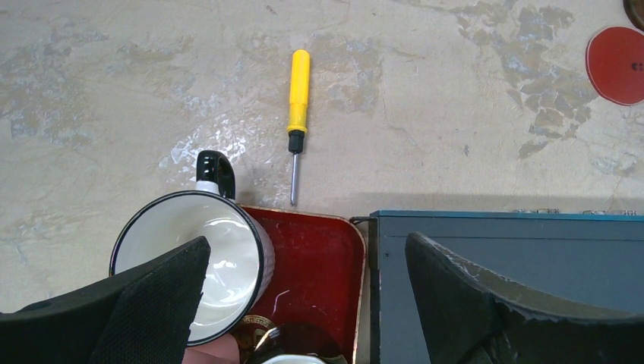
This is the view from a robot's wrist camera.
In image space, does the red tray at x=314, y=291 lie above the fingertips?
No.
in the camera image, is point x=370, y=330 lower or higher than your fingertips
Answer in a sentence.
Point x=370, y=330 is lower in the camera image.
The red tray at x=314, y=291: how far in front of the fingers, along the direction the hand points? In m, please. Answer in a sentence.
The forward distance from the fingertips along the gripper's pointing direction to the red tray at x=314, y=291 is 0.04 metres.
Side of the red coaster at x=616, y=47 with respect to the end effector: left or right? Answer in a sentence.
Relative to the end effector, the red coaster at x=616, y=47 falls on the right.
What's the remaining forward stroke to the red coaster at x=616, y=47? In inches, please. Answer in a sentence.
The along-axis distance from the fingertips to the red coaster at x=616, y=47 works out to 10 inches.
